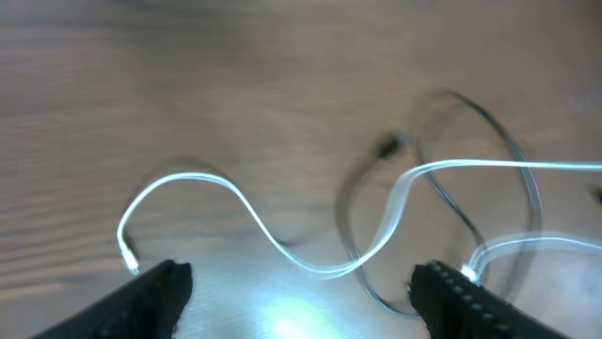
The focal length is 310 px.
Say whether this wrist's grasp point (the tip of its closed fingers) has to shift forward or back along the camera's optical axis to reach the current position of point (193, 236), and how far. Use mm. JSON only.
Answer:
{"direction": "forward", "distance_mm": 186}

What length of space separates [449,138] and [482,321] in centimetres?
33.3

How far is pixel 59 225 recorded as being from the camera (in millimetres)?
253

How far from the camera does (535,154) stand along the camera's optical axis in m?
0.40

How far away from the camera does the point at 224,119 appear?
291 mm

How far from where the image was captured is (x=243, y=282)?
11.53 inches

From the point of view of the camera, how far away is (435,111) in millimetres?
356

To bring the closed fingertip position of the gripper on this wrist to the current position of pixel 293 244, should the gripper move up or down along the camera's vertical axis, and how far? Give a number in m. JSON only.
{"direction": "down", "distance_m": 0.041}

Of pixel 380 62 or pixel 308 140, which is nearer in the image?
pixel 308 140

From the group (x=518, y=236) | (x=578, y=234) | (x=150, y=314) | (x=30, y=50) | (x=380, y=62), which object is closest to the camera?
(x=150, y=314)

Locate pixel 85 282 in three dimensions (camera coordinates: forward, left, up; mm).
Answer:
(257, 185, -96)

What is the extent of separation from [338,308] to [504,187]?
0.26 metres

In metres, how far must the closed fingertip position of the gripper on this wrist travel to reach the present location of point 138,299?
0.04

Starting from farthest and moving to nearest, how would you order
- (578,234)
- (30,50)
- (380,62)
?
(578,234)
(380,62)
(30,50)

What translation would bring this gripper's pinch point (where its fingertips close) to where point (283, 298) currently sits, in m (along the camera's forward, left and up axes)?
(0.208, 0.019, -0.094)

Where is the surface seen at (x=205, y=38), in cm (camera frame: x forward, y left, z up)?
(28.7, 9.2, 12.4)

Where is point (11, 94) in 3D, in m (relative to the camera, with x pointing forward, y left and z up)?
(0.245, 0.236, 0.061)

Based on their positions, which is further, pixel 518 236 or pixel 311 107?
pixel 518 236

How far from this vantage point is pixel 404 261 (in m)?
0.34

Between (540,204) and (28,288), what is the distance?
0.56 m

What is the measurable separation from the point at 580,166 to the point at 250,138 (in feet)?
1.49

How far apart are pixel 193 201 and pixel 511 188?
0.38 metres

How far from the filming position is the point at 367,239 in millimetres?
329

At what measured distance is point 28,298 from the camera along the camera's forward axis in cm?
24.6

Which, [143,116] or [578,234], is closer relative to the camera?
[143,116]

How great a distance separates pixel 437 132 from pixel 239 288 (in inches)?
10.91

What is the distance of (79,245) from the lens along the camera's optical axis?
256mm
